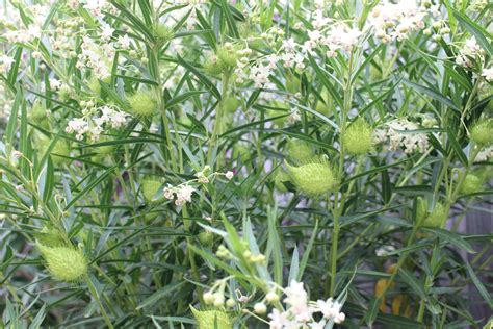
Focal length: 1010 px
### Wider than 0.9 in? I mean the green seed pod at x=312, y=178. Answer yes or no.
Yes.

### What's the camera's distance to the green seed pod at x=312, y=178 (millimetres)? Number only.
1114

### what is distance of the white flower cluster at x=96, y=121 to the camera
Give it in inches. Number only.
46.5

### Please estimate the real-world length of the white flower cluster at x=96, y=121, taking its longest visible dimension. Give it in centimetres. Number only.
7.5

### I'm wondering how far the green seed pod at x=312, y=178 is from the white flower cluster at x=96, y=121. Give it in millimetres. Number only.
266

